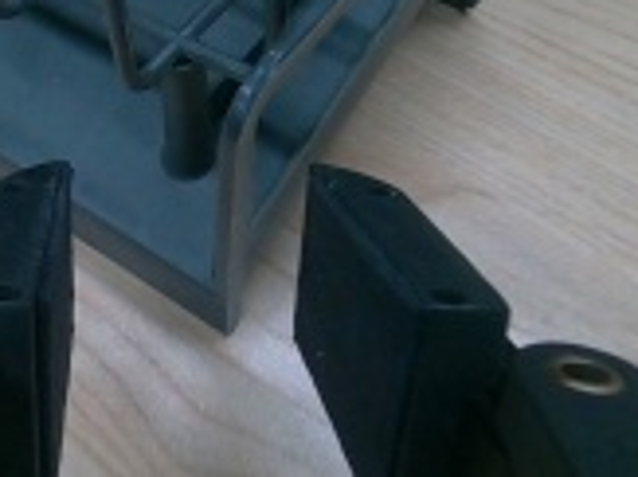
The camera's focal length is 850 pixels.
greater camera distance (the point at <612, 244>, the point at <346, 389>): point at <612, 244>
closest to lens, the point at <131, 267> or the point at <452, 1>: point at <131, 267>
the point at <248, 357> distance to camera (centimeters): 14.8
